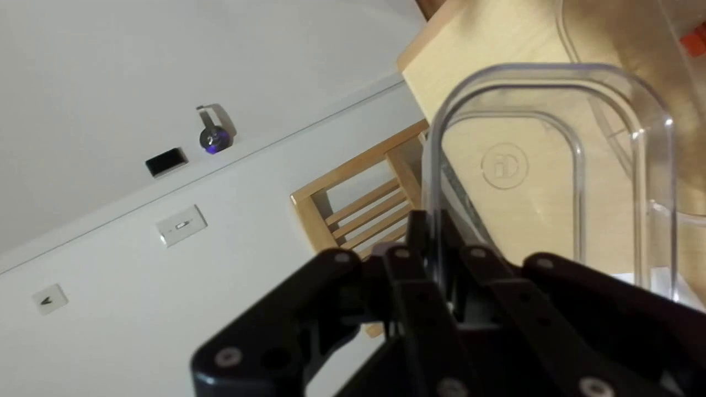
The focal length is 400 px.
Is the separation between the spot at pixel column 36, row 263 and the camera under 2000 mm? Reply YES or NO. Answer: YES.
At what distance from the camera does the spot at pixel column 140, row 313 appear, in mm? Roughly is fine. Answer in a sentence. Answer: The camera is 1152 mm from the spot at pixel column 140, row 313.
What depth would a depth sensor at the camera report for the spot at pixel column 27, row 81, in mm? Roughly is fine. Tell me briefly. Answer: Looks like 1161 mm.
